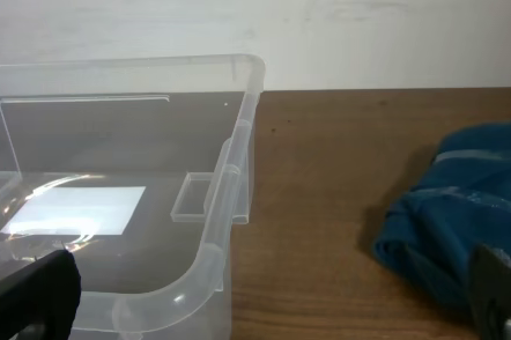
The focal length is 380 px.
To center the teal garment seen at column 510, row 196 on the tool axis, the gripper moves 19 cm right and 9 cm down.
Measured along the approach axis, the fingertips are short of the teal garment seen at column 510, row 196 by 17 cm.
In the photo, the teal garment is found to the right of the gripper.
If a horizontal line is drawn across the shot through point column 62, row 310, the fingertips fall above it.
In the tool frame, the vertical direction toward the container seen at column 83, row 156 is down.
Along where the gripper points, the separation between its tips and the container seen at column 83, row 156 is 29 cm.
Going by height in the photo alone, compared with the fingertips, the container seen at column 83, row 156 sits higher.
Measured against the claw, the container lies left.
